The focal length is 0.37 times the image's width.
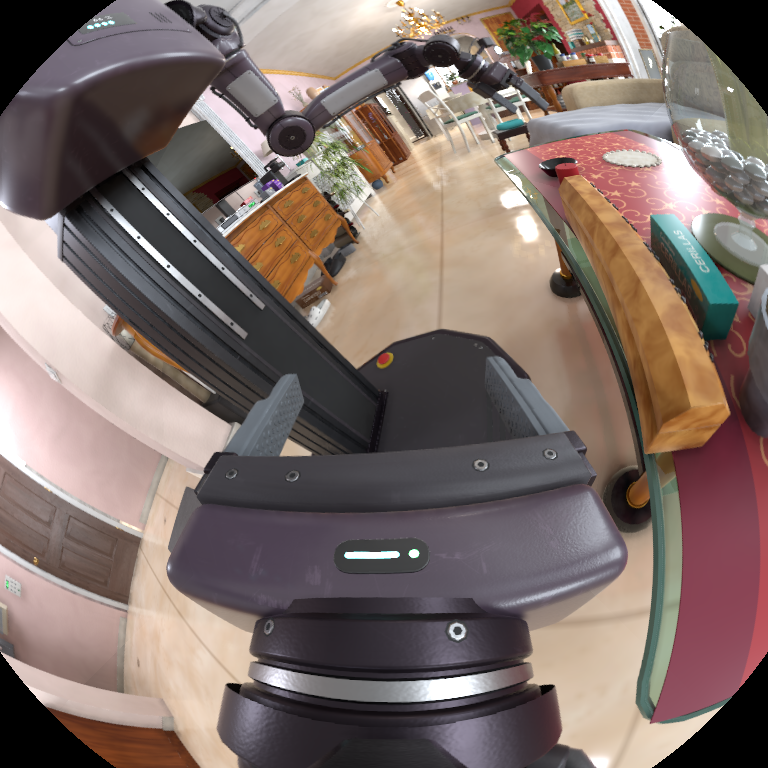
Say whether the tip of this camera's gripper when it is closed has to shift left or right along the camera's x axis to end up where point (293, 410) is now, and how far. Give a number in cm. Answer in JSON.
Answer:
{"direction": "left", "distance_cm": 5.5}

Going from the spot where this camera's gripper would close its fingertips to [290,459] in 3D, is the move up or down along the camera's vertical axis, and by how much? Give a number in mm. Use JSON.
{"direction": "down", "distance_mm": 25}

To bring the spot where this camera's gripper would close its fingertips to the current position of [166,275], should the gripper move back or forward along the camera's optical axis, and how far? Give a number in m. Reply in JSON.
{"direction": "forward", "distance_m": 0.093}

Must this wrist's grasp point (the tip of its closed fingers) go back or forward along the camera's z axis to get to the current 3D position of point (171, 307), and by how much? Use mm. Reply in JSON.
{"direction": "forward", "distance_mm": 100}

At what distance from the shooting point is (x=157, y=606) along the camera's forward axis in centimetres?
104.1

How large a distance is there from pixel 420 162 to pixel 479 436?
482.5 centimetres

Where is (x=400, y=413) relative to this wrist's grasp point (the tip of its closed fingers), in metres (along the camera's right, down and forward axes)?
(0.029, 0.063, 0.413)

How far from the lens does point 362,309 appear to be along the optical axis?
58.34 inches

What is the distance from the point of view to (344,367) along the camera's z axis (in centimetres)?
54.0

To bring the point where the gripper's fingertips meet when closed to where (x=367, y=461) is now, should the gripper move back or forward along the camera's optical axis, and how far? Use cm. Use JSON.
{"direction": "back", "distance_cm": 8.9}

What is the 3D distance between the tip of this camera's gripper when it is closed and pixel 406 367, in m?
0.484

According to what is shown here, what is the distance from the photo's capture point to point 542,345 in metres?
0.761

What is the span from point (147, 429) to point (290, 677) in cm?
138.4

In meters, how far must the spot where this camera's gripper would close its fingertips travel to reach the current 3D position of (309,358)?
0.323

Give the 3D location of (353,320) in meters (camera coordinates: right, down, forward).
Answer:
(-0.162, -0.337, 1.465)

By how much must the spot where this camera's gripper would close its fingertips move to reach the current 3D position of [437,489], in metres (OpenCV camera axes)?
(0.008, 0.028, -0.100)

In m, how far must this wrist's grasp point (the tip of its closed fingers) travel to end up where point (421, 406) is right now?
0.402

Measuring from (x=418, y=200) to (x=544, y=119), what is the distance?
1.414m

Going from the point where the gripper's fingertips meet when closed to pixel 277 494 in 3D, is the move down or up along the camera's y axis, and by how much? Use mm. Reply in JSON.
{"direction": "down", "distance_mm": 31}

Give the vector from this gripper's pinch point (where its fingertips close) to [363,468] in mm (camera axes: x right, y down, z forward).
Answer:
(-10, 25, -91)
